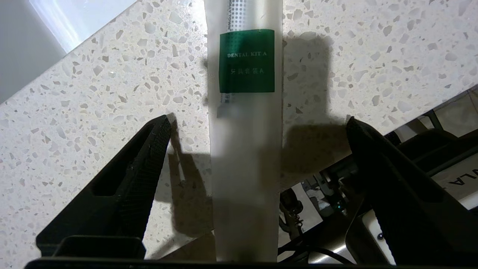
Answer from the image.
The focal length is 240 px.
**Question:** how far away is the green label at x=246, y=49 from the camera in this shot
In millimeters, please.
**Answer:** Its depth is about 111 mm.

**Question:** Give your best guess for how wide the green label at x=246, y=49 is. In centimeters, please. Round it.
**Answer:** Something like 3 cm.

